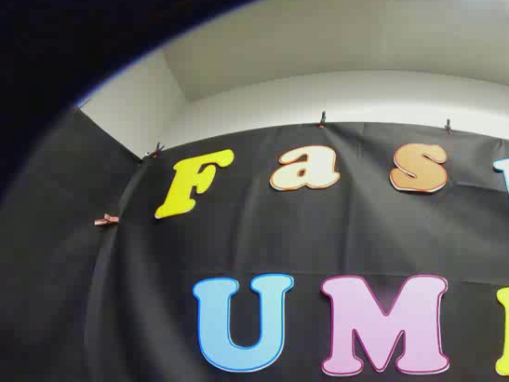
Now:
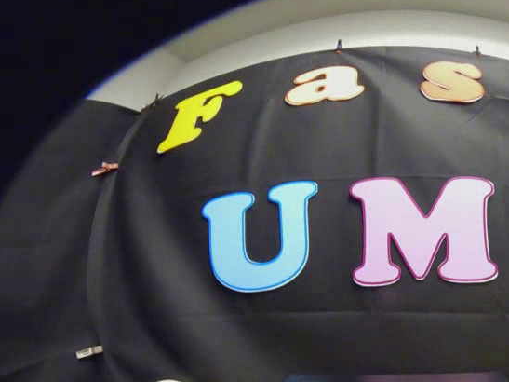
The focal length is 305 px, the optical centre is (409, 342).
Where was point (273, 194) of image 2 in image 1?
[255, 283]
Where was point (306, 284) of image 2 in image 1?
[281, 370]
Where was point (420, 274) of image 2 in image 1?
[379, 366]
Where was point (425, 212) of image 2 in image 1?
[385, 311]
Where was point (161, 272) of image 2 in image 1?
[155, 340]
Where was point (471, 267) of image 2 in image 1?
[425, 360]
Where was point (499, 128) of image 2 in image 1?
[458, 218]
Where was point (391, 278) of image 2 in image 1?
[354, 369]
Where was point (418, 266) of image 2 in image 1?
[378, 359]
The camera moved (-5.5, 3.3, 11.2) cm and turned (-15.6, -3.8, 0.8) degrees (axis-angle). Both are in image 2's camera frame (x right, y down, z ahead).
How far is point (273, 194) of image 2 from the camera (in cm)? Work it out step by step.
Same point in image 1: (255, 283)
Lens distortion: too large to triangulate
Estimated depth ≈ 64.2 cm
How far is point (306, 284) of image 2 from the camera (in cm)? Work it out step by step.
Same point in image 1: (281, 370)
Lens distortion: too large to triangulate
Estimated depth ≈ 70.8 cm
